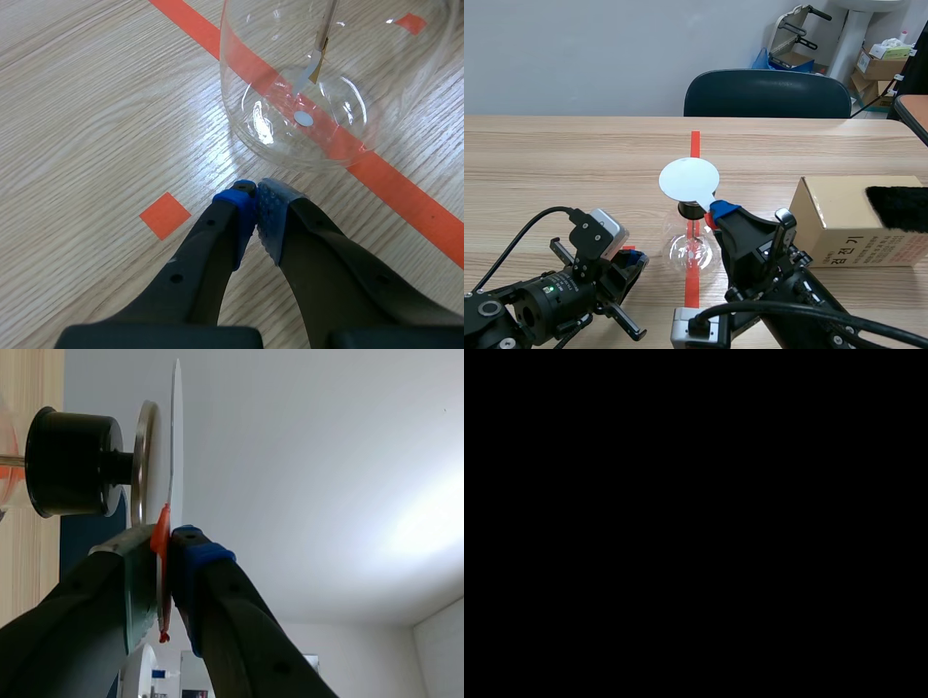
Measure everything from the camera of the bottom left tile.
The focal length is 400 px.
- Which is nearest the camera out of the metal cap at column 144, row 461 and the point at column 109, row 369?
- The metal cap at column 144, row 461
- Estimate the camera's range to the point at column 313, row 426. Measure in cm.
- About 123.6 cm
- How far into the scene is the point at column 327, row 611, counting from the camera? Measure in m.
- About 2.478 m
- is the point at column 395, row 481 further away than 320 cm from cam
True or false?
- False
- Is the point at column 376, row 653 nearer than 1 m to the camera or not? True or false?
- False
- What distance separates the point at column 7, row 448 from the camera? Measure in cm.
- About 12.2 cm
